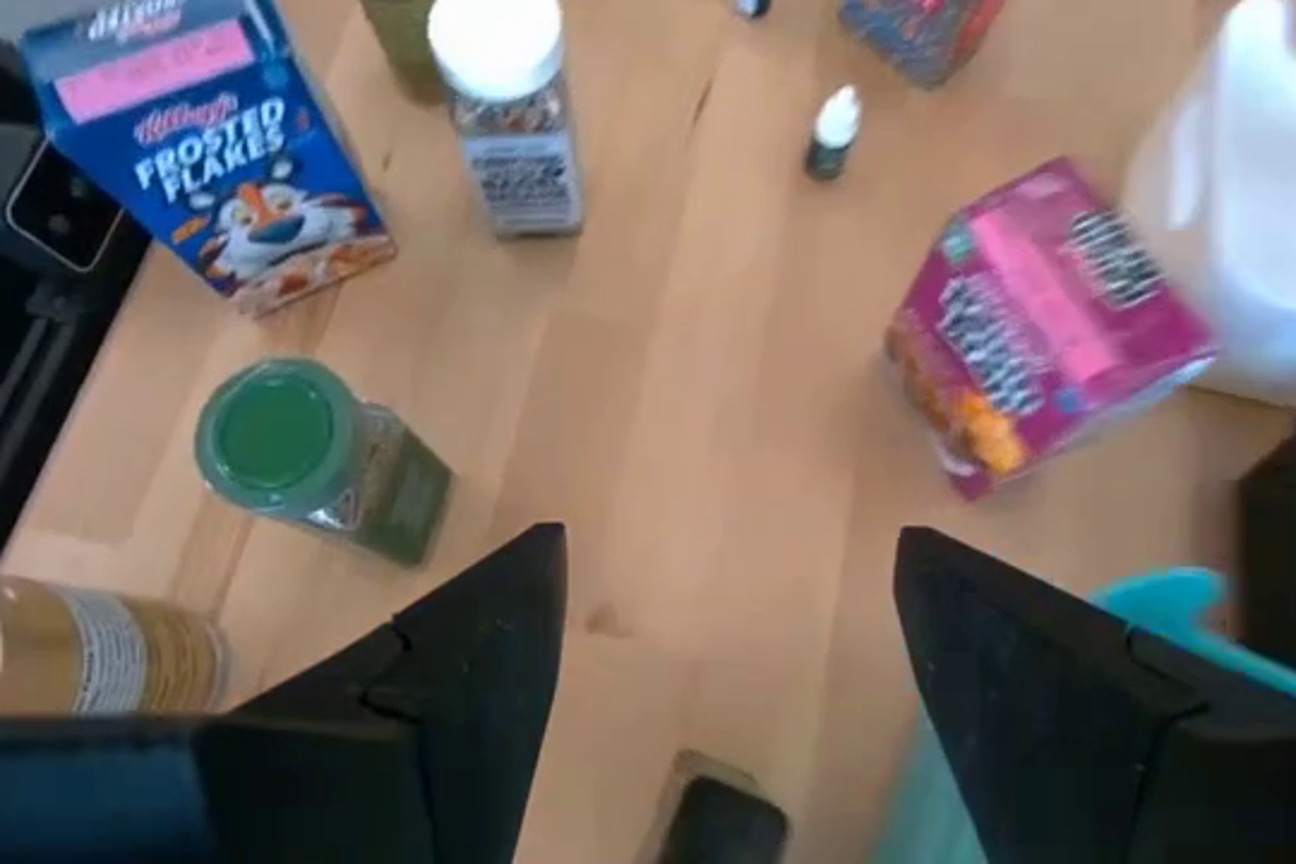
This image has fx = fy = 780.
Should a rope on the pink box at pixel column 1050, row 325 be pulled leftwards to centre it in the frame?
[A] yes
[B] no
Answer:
[A] yes
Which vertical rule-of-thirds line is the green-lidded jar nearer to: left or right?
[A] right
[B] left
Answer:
[B] left
